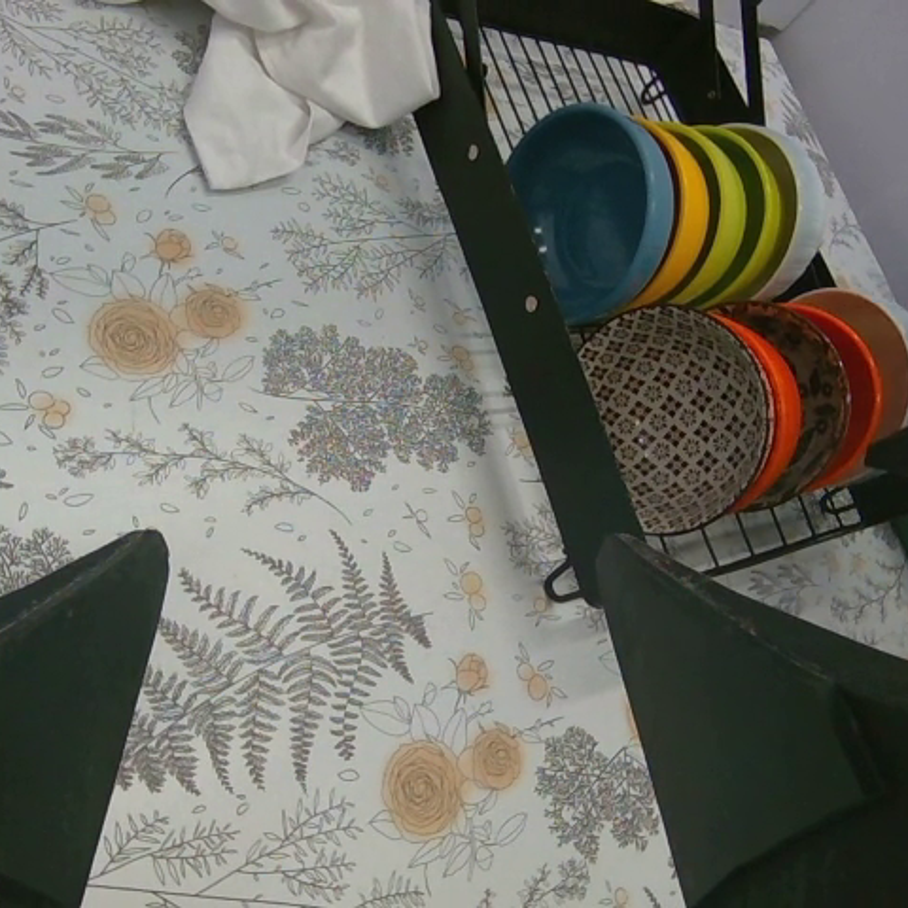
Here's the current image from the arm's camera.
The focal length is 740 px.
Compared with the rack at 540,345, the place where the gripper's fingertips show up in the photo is lower.
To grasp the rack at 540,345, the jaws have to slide right.
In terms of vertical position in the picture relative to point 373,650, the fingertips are further up.
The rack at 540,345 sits 14.6 inches from the camera.
